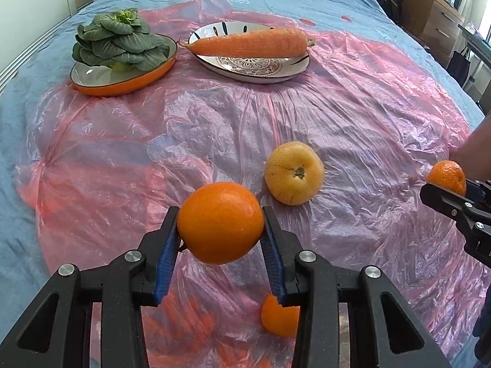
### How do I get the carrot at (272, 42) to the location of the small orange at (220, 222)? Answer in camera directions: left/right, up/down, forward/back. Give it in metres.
0.077 meters to the left, 0.190 meters down, 0.205 meters back

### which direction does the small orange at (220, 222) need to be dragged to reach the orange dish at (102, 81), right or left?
left

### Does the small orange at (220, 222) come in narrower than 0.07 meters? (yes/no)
yes

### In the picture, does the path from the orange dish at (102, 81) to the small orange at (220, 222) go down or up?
down

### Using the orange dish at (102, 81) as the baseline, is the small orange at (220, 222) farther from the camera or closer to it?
closer

